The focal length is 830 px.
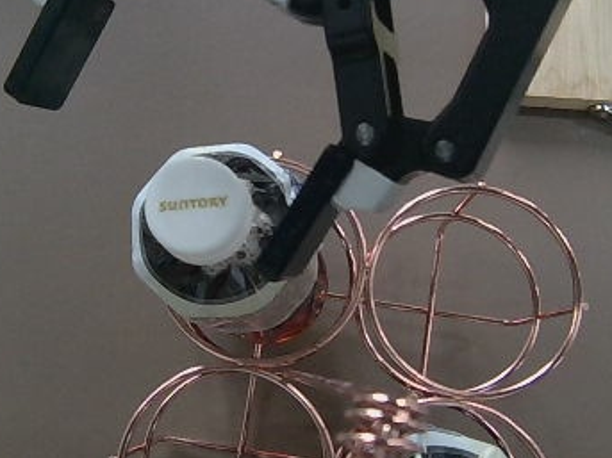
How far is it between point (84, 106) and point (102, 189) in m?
0.052

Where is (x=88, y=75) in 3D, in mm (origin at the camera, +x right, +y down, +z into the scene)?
(-128, -90, 481)

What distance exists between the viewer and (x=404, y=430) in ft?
1.065

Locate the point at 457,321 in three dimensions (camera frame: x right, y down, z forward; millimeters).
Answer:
(84, 51, 466)

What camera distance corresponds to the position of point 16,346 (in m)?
0.442

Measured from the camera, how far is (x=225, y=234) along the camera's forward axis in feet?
0.851

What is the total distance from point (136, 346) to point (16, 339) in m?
0.065

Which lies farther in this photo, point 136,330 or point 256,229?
point 136,330

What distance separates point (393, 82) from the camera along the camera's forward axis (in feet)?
0.596

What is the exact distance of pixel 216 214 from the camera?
26.0 cm

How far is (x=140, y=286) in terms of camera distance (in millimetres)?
456

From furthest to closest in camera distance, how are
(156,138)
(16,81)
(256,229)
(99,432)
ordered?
(156,138) > (99,432) > (256,229) > (16,81)

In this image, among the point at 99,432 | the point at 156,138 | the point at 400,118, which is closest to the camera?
the point at 400,118

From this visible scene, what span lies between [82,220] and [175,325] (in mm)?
80

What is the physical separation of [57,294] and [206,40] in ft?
0.567

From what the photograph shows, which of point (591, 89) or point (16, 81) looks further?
point (591, 89)

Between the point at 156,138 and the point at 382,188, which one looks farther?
the point at 156,138

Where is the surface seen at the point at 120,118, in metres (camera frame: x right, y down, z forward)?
(-0.108, -0.064, 0.476)

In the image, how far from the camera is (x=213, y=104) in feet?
1.584

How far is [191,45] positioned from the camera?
49.0cm

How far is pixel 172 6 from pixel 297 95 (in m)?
0.094

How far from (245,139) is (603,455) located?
0.858ft

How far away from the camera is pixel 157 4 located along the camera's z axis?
0.494 m
